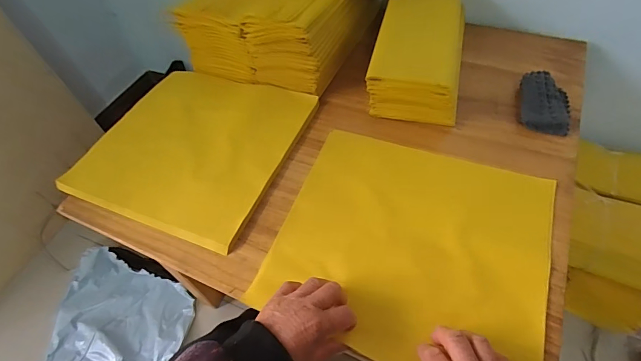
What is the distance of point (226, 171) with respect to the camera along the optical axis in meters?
0.545

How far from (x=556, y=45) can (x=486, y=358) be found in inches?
22.78

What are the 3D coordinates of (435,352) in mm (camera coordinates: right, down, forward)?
(107, 160, 336)

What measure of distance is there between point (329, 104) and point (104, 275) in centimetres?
75.0

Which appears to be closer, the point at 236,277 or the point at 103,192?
the point at 236,277

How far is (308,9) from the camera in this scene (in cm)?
55.3

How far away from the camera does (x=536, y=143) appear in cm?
52.4

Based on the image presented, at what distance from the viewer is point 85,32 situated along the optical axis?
1107 mm

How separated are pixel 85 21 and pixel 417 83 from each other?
3.598 feet

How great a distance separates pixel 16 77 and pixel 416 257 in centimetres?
108.2

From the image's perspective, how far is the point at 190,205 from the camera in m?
0.505

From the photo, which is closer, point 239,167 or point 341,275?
point 341,275

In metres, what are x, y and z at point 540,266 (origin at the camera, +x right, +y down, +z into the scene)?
(0.254, 0.099, 0.416)

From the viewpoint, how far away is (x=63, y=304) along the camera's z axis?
882mm

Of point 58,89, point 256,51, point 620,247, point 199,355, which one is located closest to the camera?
point 199,355

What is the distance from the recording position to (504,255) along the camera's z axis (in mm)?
427

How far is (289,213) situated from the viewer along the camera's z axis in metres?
0.496

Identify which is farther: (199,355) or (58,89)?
(58,89)

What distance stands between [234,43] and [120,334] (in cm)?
72.1

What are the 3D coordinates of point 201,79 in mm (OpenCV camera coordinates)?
(-222, -188, 675)

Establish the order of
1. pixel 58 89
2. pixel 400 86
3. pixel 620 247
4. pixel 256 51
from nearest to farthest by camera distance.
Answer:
pixel 400 86
pixel 256 51
pixel 620 247
pixel 58 89

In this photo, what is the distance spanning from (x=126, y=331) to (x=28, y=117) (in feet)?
2.062

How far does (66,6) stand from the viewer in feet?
3.428
